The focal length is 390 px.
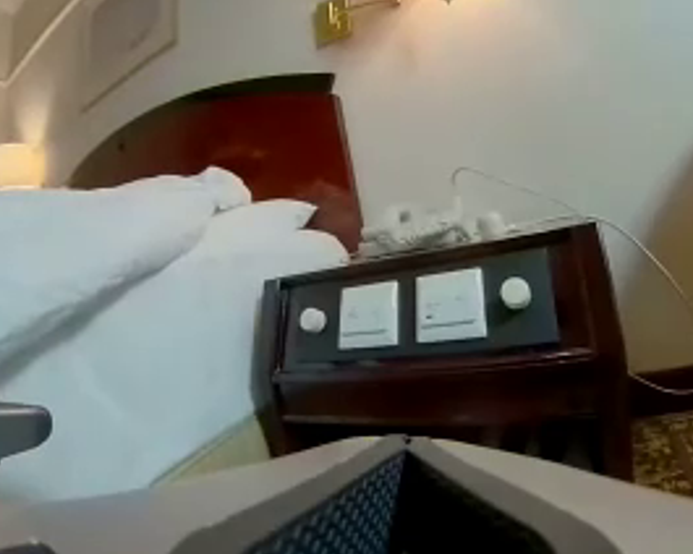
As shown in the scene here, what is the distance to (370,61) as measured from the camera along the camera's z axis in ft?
3.177

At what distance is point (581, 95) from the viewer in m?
0.734

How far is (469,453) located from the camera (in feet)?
0.326

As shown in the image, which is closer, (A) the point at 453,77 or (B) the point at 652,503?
(B) the point at 652,503

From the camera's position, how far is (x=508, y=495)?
77 millimetres

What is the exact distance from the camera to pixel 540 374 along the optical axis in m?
0.404

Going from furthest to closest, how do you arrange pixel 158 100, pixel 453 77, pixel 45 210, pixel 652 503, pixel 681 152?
pixel 158 100 → pixel 453 77 → pixel 681 152 → pixel 45 210 → pixel 652 503

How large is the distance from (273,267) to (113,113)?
141.1 centimetres

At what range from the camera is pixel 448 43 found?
861 millimetres

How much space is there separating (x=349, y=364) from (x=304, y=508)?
46.4 centimetres

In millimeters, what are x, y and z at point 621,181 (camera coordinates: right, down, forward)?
(605, -205, 727)

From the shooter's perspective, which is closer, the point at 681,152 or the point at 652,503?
the point at 652,503

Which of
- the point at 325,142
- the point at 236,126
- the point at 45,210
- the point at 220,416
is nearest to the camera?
the point at 45,210

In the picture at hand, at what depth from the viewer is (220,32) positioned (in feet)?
3.971

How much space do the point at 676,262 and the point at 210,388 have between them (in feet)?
3.116

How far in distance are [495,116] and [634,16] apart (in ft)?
1.362

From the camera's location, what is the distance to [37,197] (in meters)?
0.439

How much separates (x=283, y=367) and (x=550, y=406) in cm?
37.5

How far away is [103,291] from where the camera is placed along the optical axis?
41.7cm

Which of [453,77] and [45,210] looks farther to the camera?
[453,77]

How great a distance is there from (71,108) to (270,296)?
1.948 metres

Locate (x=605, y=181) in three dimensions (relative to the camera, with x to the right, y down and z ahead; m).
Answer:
(0.573, -0.207, 0.744)

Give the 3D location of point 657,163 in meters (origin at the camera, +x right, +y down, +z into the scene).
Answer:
(0.678, -0.241, 0.680)
